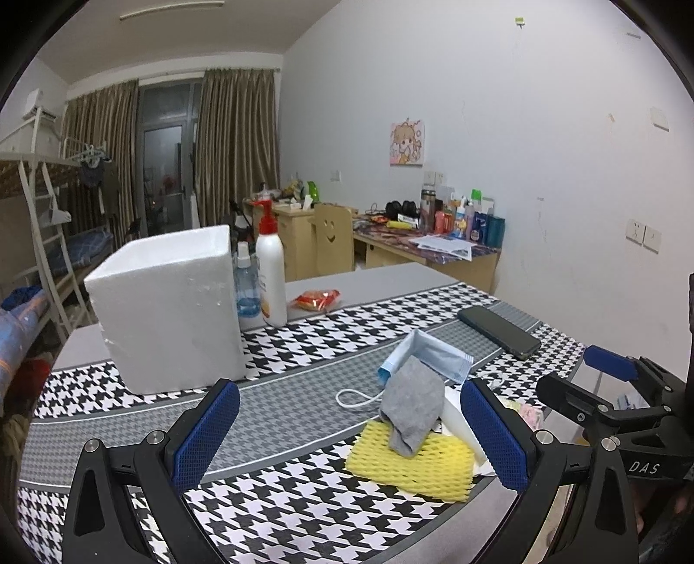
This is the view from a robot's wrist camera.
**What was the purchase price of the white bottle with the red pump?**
The photograph cannot show its price.

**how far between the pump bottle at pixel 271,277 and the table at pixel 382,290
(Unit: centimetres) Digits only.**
26.3

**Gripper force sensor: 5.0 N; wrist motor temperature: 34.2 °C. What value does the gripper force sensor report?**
5.0 N.

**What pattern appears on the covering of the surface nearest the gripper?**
Black-and-white houndstooth with grey bands.

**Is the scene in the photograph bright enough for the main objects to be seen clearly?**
Yes, it is adequately lit.

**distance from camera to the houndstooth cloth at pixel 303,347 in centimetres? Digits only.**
37.7

